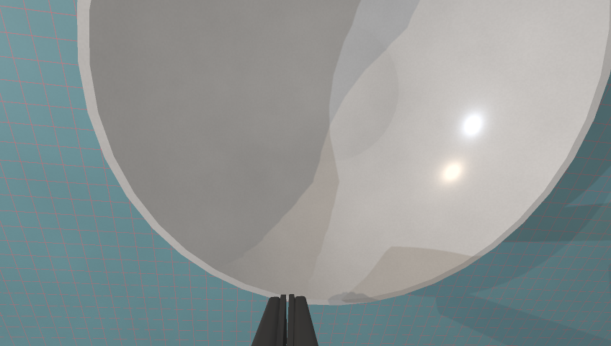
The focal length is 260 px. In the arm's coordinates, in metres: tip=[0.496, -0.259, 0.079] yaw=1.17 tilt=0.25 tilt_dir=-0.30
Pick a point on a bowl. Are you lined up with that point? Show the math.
Bowl: pixel (340, 130)
Spot straight below the gripper: (287, 254)
Error right in the picture ≈ 0.028 m
Error up in the picture ≈ 0.053 m
Picture right, in the arm's axes = (cos(yaw), sin(yaw)) = (cos(1.17), sin(1.17)) = (0.390, 0.921)
Picture up, in the arm's axes = (-sin(yaw), cos(yaw)) = (-0.921, 0.390)
Move = error right × picture right + error up × picture up = 0.028 × (0.390, 0.921) + 0.053 × (-0.921, 0.390) = (-0.038, 0.046) m
New position = tip + move = (0.496, -0.259) + (-0.038, 0.046) = (0.458, -0.213) m
Length of the move = √((-0.038)² + 0.046²) = 0.060 m
Lined up (within 0.02 m)? 0.060 ≥ 0.02, so no
